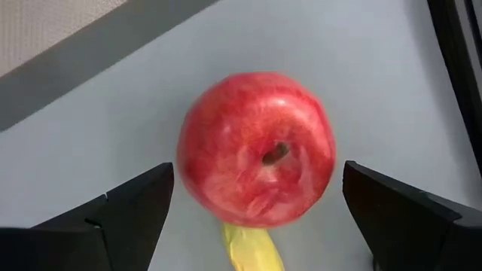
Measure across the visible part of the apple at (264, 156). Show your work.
True size ≈ 6.7 cm
Edges: (200, 98), (315, 202)
Size in pixels = √((315 - 200)² + (202 - 98)²) = 155 px
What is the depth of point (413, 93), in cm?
18.6
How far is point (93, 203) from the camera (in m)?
0.068
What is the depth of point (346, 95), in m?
0.176
